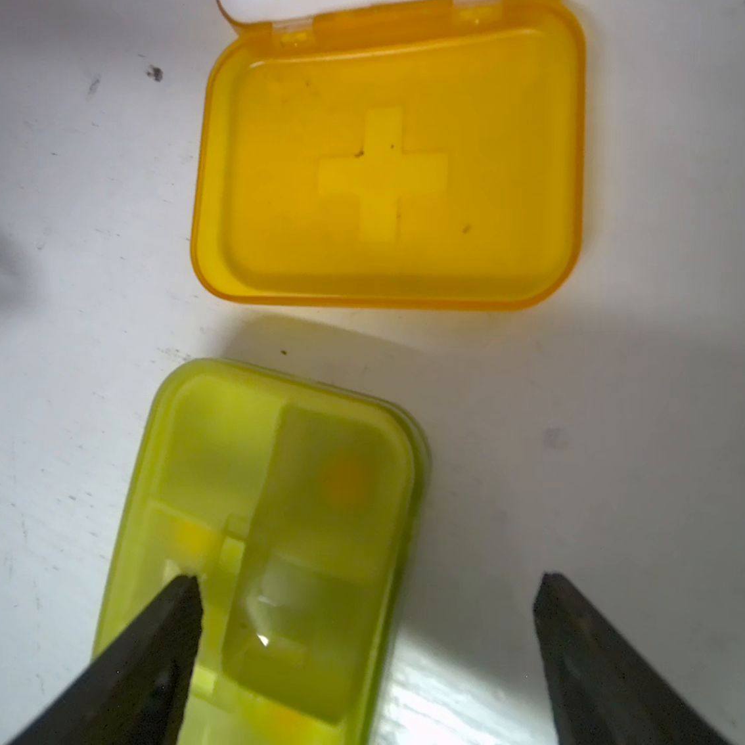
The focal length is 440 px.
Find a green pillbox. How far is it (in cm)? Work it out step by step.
Pixel: (277, 475)
Endpoints: (118, 533), (397, 595)
Size in pixels = √((397 - 118)² + (595 - 533)²) = 286 px
Actual size ≈ 7.1 cm
Depth = focal length × actual size / size in pixels = 440 × 7.1 / 286 = 10.9 cm
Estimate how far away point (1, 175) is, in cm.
15.2
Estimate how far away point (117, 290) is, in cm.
13.7
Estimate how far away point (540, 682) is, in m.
0.103
